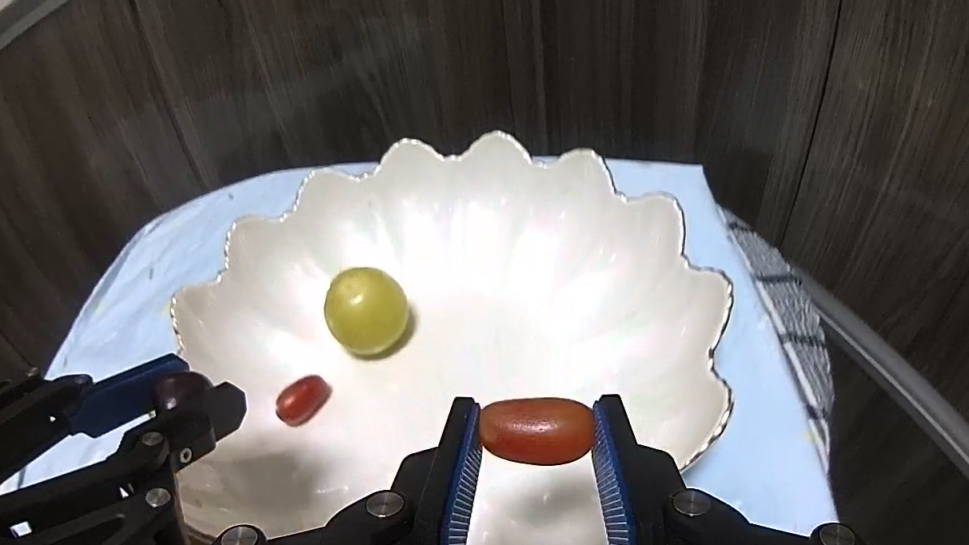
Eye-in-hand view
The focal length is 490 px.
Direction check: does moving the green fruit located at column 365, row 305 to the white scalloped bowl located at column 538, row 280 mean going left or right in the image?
right
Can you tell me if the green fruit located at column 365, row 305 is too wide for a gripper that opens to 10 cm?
No
